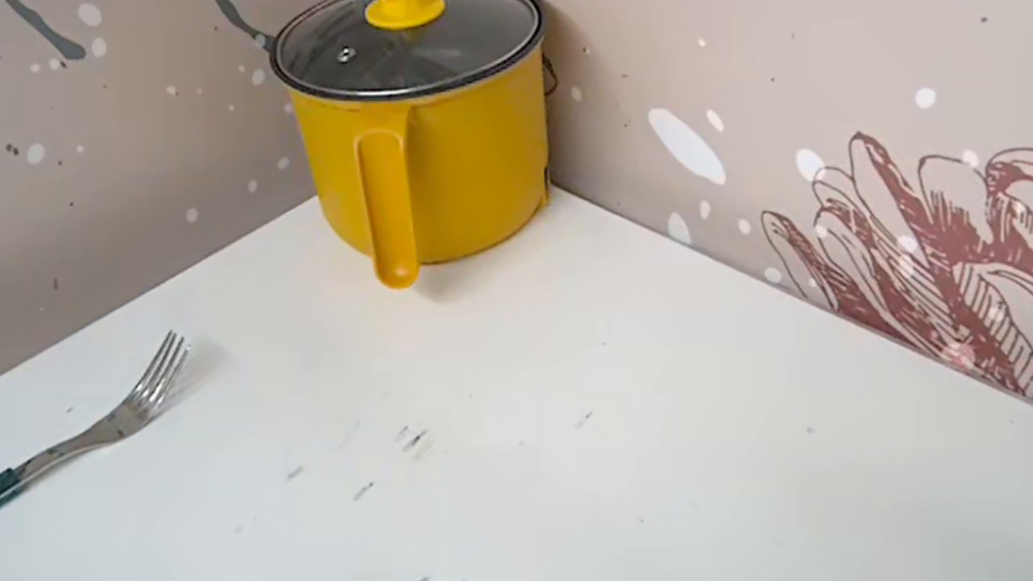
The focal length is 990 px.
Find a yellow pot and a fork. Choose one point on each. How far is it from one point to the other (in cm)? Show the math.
Yellow pot: pixel (408, 65), depth ≈ 57.2 cm
Fork: pixel (155, 387), depth ≈ 55.0 cm
Gap across the image ≈ 22.0 cm
Depth gap = 57.2 − 55.0 = 2.2 cm
Total distance = √(gap across the image² + depth gap²) = √(22.0² + 2.2²) = 22.1 cm
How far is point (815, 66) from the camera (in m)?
0.55
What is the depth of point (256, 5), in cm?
70.4
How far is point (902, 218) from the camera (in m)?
0.55
